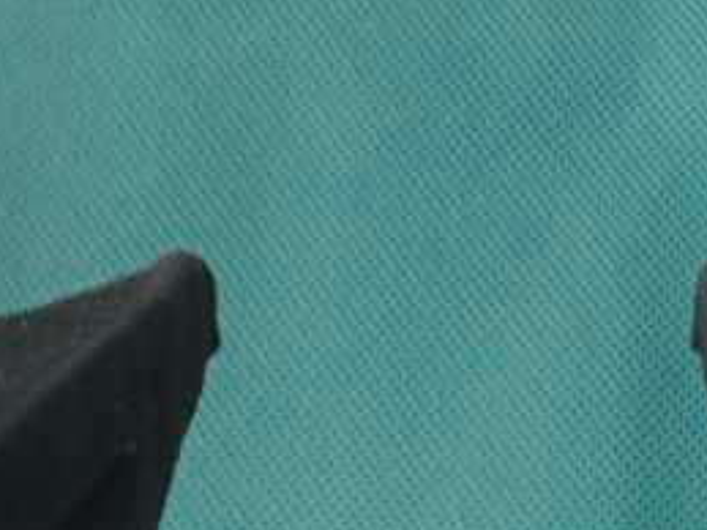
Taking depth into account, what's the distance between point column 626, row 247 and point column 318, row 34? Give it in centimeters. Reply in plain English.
Between point column 626, row 247 and point column 318, row 34, the distance is 5.4 cm.
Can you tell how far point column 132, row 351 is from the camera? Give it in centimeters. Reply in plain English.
Relative to the camera, point column 132, row 351 sits at a depth of 13.0 cm.
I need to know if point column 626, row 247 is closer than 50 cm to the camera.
Yes
